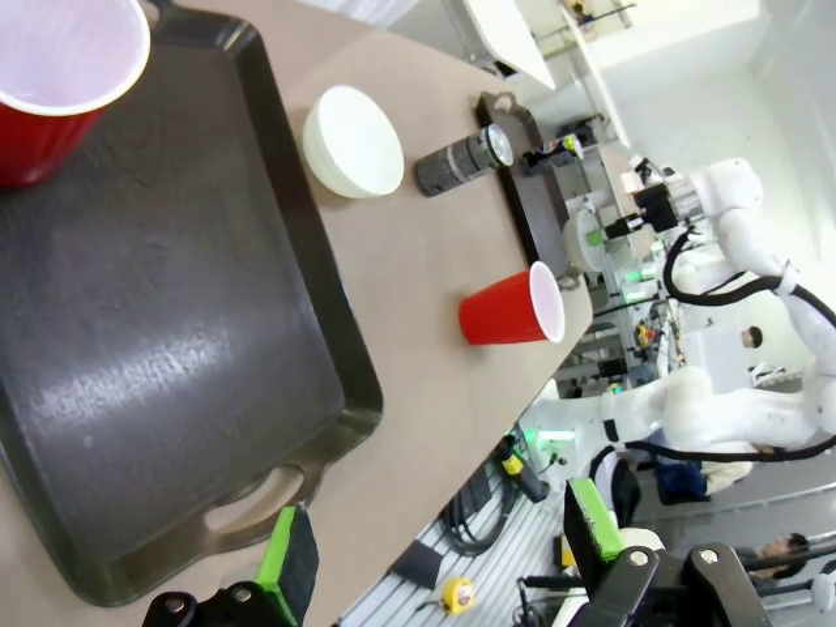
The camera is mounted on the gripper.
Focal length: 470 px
the can seen at (480, 153)_width: 48 millimetres.
the can seen at (480, 153) measured length: 124 millimetres.
d(the can seen at (480, 153), the red cup seen at (517, 310)): 182 millimetres.
the can seen at (480, 153) range from camera: 511 millimetres.
